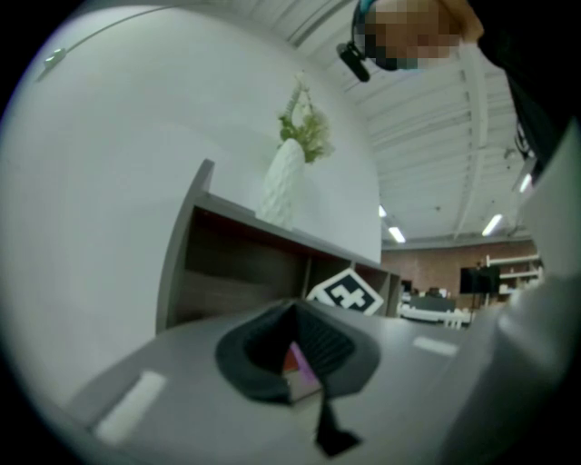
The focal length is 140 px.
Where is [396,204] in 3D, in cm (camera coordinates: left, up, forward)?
(-241.8, 63.7, 269.3)

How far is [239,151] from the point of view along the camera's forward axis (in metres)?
0.292

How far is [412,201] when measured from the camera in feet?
7.777

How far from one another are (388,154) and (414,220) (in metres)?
2.608

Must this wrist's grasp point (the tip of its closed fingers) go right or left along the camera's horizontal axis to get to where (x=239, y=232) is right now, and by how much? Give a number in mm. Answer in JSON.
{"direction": "left", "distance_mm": 97}

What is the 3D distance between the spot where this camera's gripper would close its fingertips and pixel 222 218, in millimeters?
118

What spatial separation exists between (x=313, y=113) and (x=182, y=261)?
0.367 m

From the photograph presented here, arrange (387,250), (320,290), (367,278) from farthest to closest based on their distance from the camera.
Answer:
(387,250)
(367,278)
(320,290)

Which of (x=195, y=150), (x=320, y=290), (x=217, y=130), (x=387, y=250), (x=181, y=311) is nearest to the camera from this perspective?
(x=320, y=290)

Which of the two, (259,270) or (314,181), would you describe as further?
(314,181)

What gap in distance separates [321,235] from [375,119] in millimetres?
1746

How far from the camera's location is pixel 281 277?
0.332 meters

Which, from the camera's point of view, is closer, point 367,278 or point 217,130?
point 217,130

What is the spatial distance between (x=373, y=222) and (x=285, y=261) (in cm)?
66.4

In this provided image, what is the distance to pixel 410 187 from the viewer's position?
2.042m

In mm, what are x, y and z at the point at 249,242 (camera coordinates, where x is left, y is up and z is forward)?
(92, -21, 288)

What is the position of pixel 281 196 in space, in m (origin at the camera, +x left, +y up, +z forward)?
(0.015, 0.055, 0.205)

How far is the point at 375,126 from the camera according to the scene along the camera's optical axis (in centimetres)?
125.8

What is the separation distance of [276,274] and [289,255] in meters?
0.060

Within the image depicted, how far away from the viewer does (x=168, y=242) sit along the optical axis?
0.194m

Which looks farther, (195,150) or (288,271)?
(288,271)

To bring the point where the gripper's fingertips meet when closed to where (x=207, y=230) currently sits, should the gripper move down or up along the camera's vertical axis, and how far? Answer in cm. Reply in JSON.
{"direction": "up", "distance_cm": 5.7}

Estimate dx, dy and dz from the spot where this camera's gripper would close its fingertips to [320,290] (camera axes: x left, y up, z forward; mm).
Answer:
(-26, -16, 44)

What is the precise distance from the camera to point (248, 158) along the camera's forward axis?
12.01 inches

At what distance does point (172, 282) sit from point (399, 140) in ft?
7.557

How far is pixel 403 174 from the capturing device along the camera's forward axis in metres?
1.832

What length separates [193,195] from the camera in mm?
120
